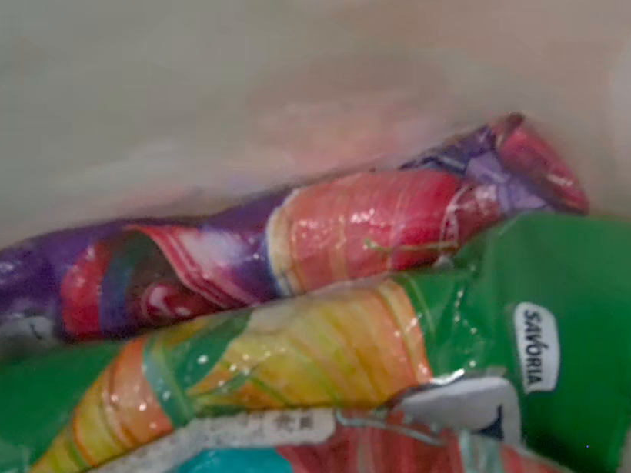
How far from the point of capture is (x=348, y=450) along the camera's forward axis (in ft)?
0.294

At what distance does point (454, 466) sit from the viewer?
82 millimetres

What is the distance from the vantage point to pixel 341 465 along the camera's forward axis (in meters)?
0.088

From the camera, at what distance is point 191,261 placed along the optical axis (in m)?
0.142

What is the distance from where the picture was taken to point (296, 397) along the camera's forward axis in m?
0.109

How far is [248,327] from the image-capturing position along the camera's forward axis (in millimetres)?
120

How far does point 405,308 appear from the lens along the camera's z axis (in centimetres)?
11.1

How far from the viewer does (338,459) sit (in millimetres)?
89

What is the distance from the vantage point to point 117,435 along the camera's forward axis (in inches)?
4.66
